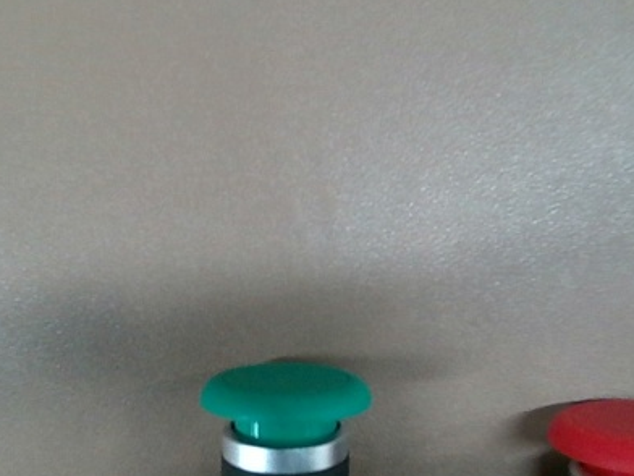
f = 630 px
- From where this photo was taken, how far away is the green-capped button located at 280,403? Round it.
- 0.13 metres
